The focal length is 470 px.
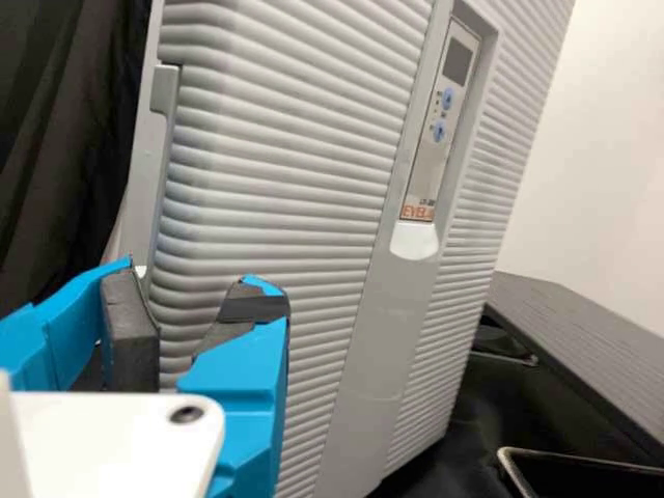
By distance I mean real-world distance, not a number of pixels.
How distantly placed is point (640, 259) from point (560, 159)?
22.4 centimetres

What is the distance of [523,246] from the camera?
2.933 feet

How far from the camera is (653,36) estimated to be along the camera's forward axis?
77.5 cm

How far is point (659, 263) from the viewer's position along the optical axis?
2.667 feet

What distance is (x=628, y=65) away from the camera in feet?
2.604

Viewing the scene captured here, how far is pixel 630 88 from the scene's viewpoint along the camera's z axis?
31.40 inches

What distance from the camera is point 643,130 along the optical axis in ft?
2.627

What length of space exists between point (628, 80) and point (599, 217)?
0.237 m

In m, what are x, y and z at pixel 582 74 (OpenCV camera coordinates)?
(0.444, -0.299, 0.821)

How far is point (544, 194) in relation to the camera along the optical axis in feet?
2.855

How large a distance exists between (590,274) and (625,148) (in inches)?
8.97

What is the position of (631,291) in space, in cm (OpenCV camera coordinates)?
(53.8, 8.1, 83.5)

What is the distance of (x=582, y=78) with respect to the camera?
82.1 cm

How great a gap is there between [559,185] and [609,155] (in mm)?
92

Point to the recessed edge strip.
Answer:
(158, 176)
